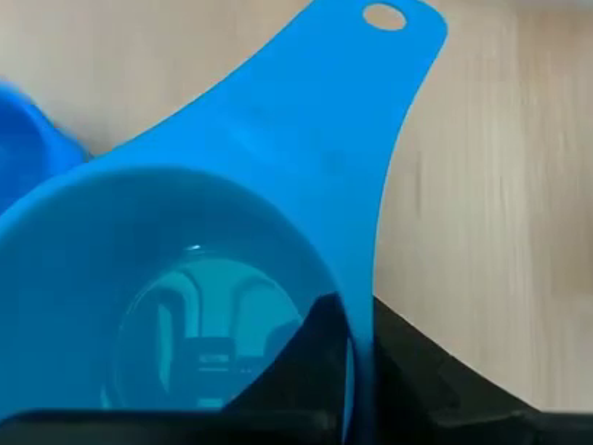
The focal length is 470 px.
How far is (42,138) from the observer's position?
0.458 feet

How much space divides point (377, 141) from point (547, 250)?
0.080 metres

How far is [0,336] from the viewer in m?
0.100

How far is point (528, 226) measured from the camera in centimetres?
15.2

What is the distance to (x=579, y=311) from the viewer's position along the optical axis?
14.7 centimetres

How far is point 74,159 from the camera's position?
136 mm

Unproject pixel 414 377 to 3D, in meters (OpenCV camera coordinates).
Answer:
(0.017, 0.022, 0.067)

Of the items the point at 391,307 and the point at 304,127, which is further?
the point at 391,307

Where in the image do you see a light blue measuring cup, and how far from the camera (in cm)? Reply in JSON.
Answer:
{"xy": [153, 269], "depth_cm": 13.2}

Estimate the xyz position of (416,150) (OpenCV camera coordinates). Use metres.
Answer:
(0.041, -0.024, 0.159)

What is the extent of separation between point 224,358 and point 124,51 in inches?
4.65

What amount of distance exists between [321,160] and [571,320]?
10.2cm

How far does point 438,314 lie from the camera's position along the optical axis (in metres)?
0.150

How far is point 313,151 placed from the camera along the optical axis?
105mm

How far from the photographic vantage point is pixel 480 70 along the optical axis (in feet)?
0.531

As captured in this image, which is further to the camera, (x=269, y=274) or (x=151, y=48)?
(x=151, y=48)

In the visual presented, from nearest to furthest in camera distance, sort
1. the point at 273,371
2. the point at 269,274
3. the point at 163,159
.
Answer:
the point at 273,371, the point at 163,159, the point at 269,274

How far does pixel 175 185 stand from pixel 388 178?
0.261 feet
